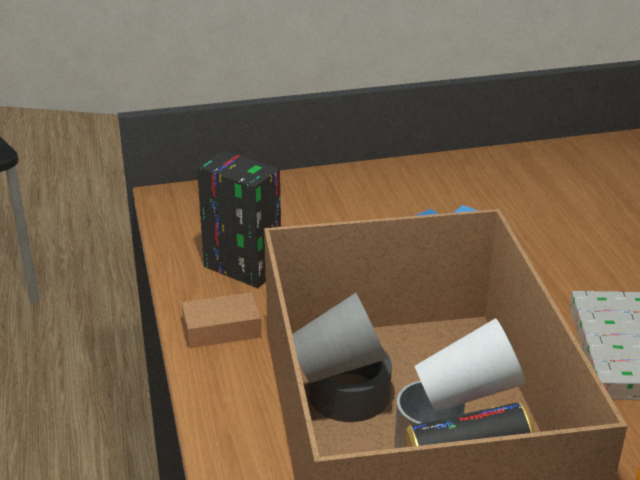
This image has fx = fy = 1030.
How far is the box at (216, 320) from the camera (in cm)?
131.5
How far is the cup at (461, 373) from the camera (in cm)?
108.4
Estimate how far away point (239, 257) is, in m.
1.440
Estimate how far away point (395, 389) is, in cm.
126.8
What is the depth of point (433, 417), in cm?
117.9
